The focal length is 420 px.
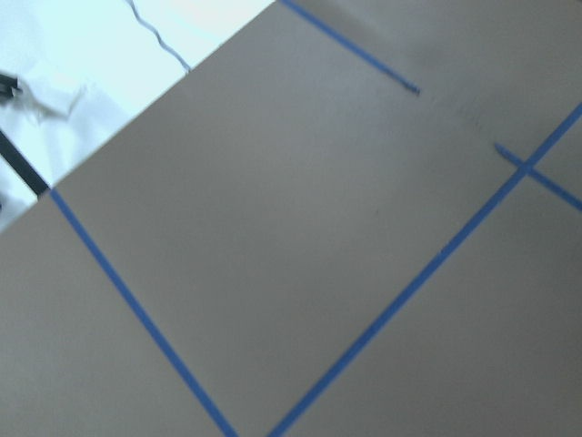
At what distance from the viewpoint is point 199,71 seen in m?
0.562

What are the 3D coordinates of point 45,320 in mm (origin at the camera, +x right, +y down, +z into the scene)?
(-269, 110, 463)

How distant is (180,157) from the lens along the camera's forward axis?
516 millimetres

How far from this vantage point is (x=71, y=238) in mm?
496

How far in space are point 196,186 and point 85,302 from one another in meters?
0.177

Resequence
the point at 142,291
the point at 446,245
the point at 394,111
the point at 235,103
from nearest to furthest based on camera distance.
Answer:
the point at 446,245
the point at 142,291
the point at 394,111
the point at 235,103

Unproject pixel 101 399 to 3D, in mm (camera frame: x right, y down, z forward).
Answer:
(-191, 179, 424)

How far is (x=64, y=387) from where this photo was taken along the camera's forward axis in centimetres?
43.4

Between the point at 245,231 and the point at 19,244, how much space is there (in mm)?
277

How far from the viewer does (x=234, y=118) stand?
526 mm

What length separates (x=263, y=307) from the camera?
1.426ft

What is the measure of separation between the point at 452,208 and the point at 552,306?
0.130 m

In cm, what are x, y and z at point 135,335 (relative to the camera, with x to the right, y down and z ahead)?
(-16.4, 12.0, 44.3)

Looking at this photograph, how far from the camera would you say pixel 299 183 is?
0.481m

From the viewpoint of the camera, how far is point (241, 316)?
1.425 ft

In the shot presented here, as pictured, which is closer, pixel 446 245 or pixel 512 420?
pixel 512 420

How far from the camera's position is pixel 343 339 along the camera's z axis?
412 mm

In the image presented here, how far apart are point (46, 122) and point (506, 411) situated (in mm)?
764

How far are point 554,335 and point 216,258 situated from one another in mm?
338

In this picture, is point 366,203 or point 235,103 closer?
point 366,203

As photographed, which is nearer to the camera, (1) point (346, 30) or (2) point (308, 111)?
(2) point (308, 111)

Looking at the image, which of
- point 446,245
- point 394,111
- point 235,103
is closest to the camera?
point 446,245

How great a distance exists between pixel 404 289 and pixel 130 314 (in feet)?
0.944
